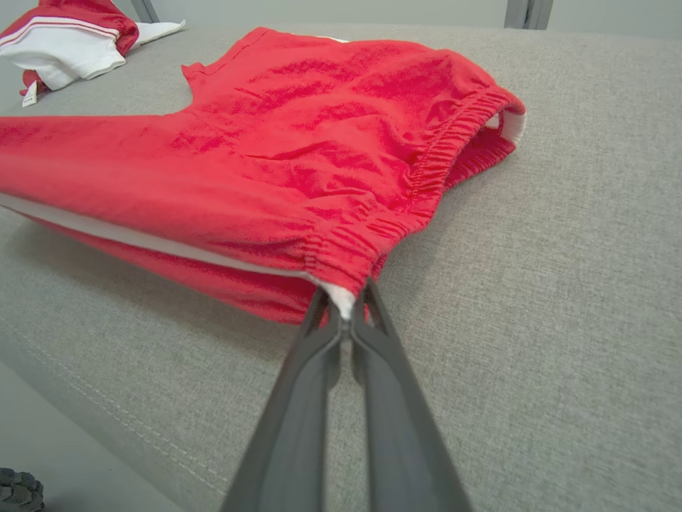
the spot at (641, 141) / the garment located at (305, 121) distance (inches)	8.6
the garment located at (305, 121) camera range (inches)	10.0
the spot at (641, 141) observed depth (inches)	8.5
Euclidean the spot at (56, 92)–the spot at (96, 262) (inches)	14.1
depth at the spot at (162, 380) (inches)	7.4
